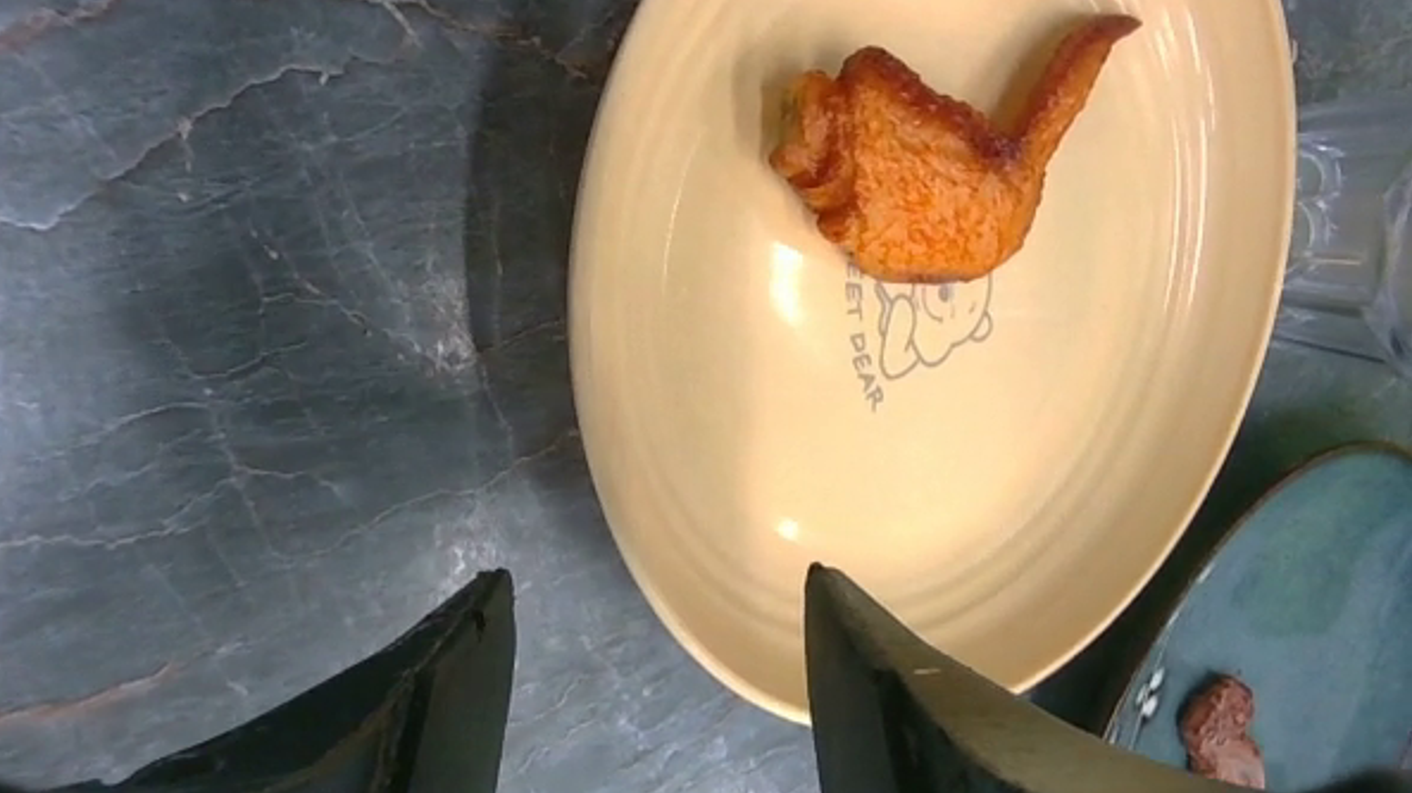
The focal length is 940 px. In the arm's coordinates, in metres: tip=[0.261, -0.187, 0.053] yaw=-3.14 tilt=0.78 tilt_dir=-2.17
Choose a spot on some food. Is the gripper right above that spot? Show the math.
Food: at (927, 189)
Where the gripper would land: (546, 524)
Offset right in the picture: about 0.069 m
Offset up in the picture: about 0.065 m
Picture right, in the arm's axes = (cos(yaw), sin(yaw)) = (cos(-3.14), sin(-3.14)) = (-1.000, -0.002)
Picture up, in the arm's axes = (-sin(yaw), cos(yaw)) = (0.002, -1.000)
Move = offset right * picture right + offset up * picture up = 0.069 * (-1.000, -0.002) + 0.065 * (0.002, -1.000) = (-0.069, -0.065) m
Goal = tip + move = (0.261, -0.187) + (-0.069, -0.065) = (0.192, -0.252) m
Length of the move = sqrt((-0.069)^2 + (-0.065)^2) = 0.095 m
Lined up (within 0.02 m)? 0.095 >= 0.02, so no
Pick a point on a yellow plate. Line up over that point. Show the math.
Yellow plate: at (996, 448)
Where the gripper would land: (546, 524)
Offset right in the picture: about 0.122 m
Offset up in the picture: about 0.003 m
Picture right, in the arm's axes = (cos(yaw), sin(yaw)) = (cos(-3.14), sin(-3.14)) = (-1.000, -0.002)
Picture up, in the arm's axes = (-sin(yaw), cos(yaw)) = (0.002, -1.000)
Move = offset right * picture right + offset up * picture up = 0.122 * (-1.000, -0.002) + 0.003 * (0.002, -1.000) = (-0.122, -0.003) m
Goal = tip + move = (0.261, -0.187) + (-0.122, -0.003) = (0.139, -0.190) m
Length of the move = sqrt((-0.122)^2 + (-0.003)^2) = 0.122 m
Lined up before the move (within 0.02 m)? 0.122 >= 0.02, so no
